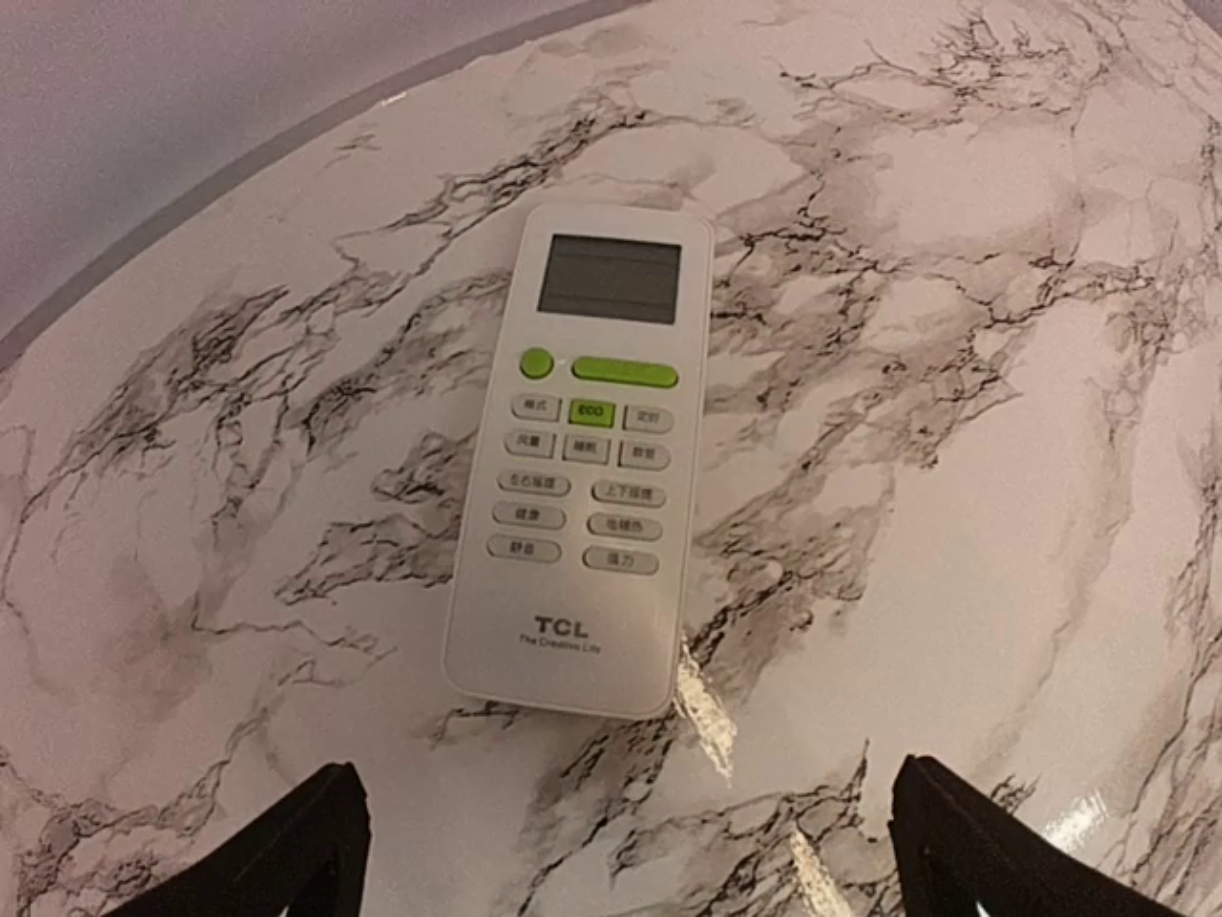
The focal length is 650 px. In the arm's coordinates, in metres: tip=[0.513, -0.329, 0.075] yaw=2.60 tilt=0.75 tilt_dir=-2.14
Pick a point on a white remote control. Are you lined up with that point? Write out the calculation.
White remote control: pixel (566, 602)
Where the gripper would land, going straight down: (626, 764)
Offset right in the picture ≈ -0.013 m
Offset up in the picture ≈ 0.039 m
Picture right, in the arm's axes = (cos(yaw), sin(yaw)) = (cos(2.60), sin(2.60)) = (-0.857, 0.516)
Picture up, in the arm's axes = (-sin(yaw), cos(yaw)) = (-0.516, -0.857)
Move = offset right × picture right + offset up × picture up = -0.013 × (-0.857, 0.516) + 0.039 × (-0.516, -0.857) = (-0.009, -0.040) m
New position = tip + move = (0.513, -0.329) + (-0.009, -0.040) = (0.504, -0.369) m
Distance to move = √((-0.009)² + (-0.040)²) = 0.041 m
Lined up (within 0.02 m)? 0.041 ≥ 0.02, so no
